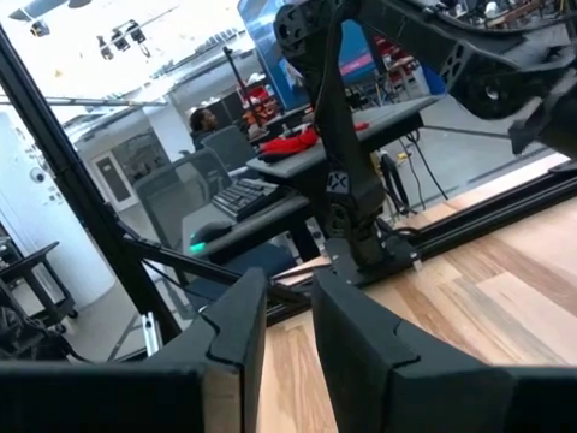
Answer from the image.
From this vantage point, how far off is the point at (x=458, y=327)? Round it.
47 cm, roughly.

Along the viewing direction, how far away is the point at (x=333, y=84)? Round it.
The point at (x=333, y=84) sits about 52 cm away.

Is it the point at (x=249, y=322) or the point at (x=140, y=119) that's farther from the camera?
The point at (x=140, y=119), it's more distant.

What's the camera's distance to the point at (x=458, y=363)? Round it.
6 cm or so.

